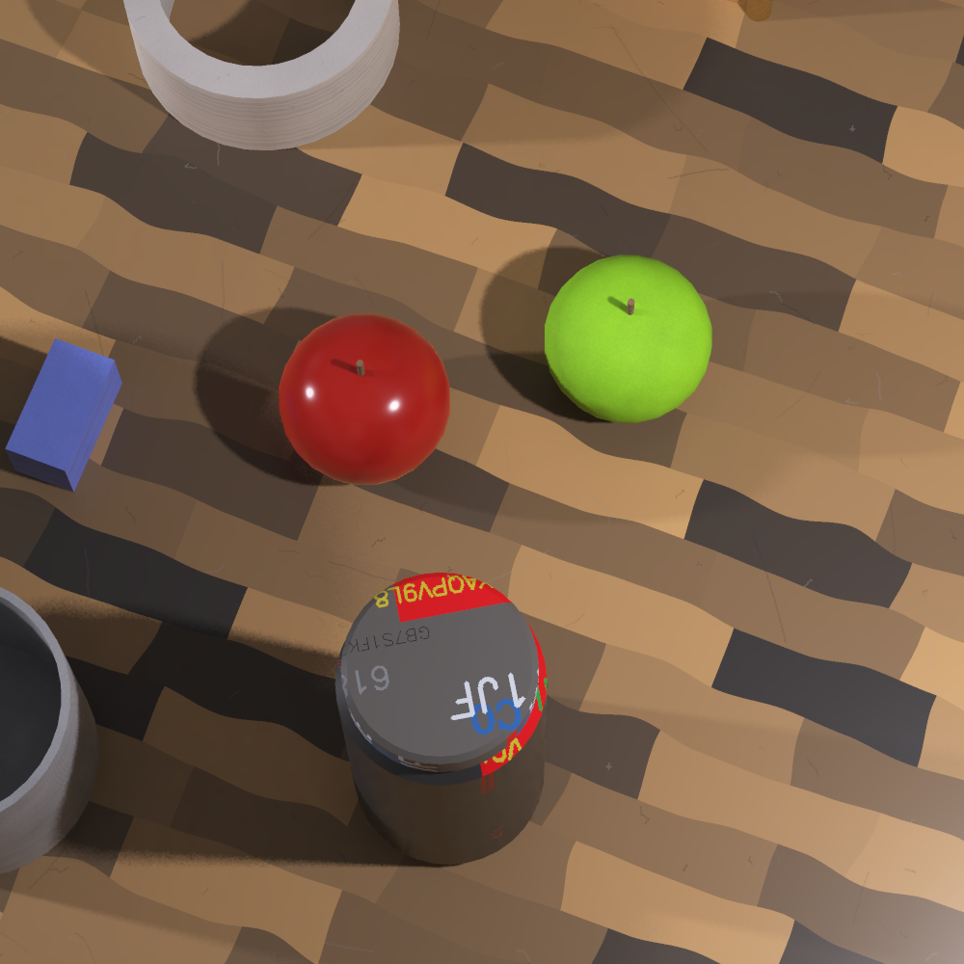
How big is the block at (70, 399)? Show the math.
Real size ≈ 5.0 cm
Edge pixels: (36, 477), (92, 352)
Apparent size = sqrt((92 - 36)^2 + (477 - 352)^2) = 137 px
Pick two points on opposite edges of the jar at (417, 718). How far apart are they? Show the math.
Real size ≈ 6.5 cm
Edge pixels: (340, 718), (545, 718)
Apparent size = 545 - 340 = 205 px
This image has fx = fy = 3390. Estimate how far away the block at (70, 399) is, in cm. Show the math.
Depth = focal length * real size / apparent size = 3390 * 5.0 / 137 = 123.7 cm
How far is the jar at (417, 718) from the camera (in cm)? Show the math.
Depth = focal length * real size / apparent size = 3390 * 6.5 / 205 = 107.5 cm
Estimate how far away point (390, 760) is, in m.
1.075
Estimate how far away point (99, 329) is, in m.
1.266
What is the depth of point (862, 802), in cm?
120.8
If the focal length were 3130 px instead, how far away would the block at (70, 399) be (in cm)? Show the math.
Depth = focal length * real size / apparent size = 3130 * 5.0 / 137 = 114.2 cm
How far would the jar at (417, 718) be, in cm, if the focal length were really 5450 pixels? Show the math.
Depth = focal length * real size / apparent size = 5450 * 6.5 / 205 = 172.8 cm
